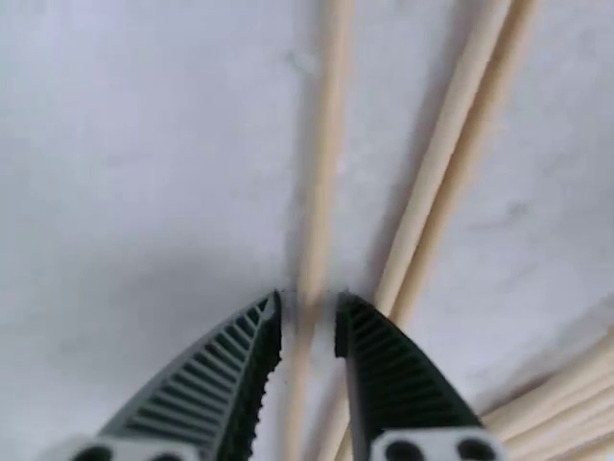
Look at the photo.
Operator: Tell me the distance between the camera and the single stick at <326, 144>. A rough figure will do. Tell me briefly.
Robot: Roughly 0.11m from the viewpoint.
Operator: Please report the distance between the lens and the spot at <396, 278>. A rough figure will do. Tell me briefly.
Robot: Maybe 0.12m.
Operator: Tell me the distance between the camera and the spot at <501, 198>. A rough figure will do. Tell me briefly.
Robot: 0.11m or so.
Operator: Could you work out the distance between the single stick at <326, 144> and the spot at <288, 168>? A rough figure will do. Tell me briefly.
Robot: approx 0.01m
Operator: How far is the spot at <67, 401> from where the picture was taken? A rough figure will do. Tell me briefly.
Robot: Maybe 0.14m.
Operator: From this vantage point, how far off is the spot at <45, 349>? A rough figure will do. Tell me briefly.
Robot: Maybe 0.13m.
